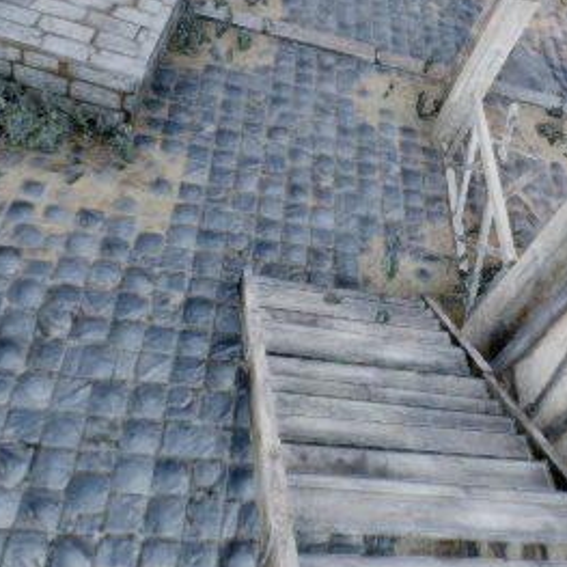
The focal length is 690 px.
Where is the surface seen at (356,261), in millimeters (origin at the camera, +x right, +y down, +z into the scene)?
(723, -236, 6546)

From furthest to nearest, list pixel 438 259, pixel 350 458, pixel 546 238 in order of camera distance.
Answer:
pixel 438 259 → pixel 546 238 → pixel 350 458

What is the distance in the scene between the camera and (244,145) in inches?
276

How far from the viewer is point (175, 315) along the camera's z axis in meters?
5.85

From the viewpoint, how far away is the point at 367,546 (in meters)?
5.22

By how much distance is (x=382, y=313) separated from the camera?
18.9 ft

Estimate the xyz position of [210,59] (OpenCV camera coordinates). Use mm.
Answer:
(-789, -2522, 7602)

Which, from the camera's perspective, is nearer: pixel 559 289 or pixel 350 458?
pixel 350 458

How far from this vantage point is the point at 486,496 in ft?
11.9

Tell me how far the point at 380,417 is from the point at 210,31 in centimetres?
535

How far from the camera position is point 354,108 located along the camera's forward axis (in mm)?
7730

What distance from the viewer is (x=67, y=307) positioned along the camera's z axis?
18.7 feet

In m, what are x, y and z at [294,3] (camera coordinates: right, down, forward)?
(0.14, -3.65, 8.58)

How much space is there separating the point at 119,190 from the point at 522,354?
3727 millimetres

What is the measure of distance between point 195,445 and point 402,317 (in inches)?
73.7

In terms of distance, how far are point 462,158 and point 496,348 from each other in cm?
323

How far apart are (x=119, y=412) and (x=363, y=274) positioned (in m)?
2.37

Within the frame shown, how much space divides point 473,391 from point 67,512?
271cm

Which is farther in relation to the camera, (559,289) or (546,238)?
(546,238)

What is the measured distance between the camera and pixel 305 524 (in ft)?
10.9

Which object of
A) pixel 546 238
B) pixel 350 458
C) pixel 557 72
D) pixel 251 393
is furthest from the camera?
pixel 557 72

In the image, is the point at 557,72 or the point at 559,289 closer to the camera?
the point at 559,289

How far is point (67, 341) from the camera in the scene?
5555mm
